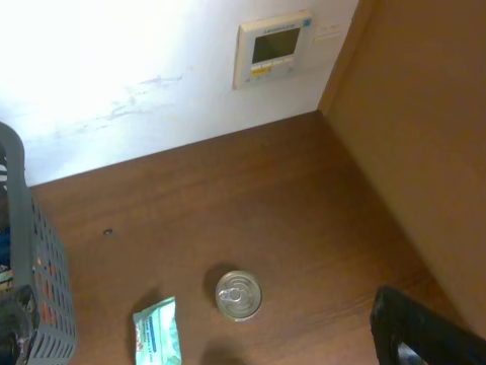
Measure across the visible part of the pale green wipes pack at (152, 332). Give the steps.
True size ≈ 6.0 cm
Opposite edges: (136, 334), (176, 330)
Size in the image = √((176 - 136)² + (334 - 330)²) = 40 px
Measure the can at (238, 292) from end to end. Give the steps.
True size ≈ 7.5 cm
Opposite edges: (238, 271), (238, 320)
Size in the image = 320 - 271 = 49 px
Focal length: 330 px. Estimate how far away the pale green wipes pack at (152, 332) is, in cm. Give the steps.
Distance from the camera = focal length × true size / size in the image = 330 × 6.0 / 40 = 49.5 cm
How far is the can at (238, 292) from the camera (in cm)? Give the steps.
Distance from the camera = focal length × true size / size in the image = 330 × 7.5 / 49 = 50.5 cm
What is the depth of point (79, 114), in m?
0.544
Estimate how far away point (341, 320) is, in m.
0.535
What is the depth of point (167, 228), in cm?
61.3
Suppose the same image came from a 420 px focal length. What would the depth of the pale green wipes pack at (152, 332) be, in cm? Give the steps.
Distance from the camera = focal length × true size / size in the image = 420 × 6.0 / 40 = 63.0 cm
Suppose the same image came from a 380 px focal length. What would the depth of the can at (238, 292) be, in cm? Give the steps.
Distance from the camera = focal length × true size / size in the image = 380 × 7.5 / 49 = 58.2 cm
